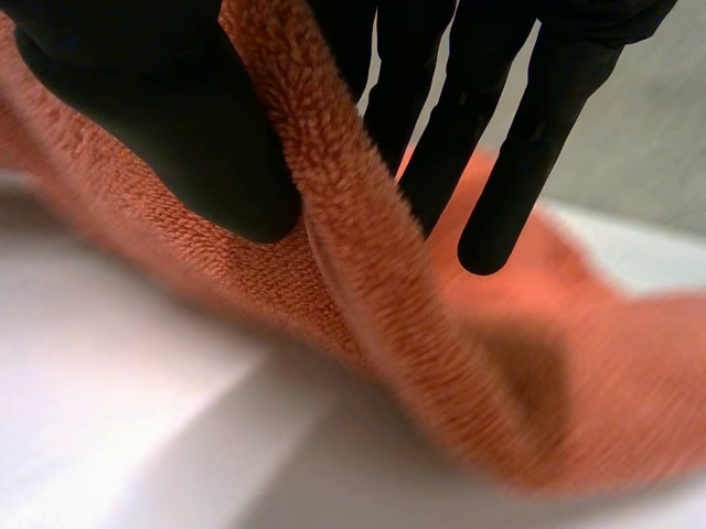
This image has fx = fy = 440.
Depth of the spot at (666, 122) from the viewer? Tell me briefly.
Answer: Close to 0.513 m.
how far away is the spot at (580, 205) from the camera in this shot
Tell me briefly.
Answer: Looks like 0.576 m.
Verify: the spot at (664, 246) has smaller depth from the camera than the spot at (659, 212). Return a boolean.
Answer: True
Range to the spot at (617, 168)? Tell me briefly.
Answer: Approximately 0.547 m.
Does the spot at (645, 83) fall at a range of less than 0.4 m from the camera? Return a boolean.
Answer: False
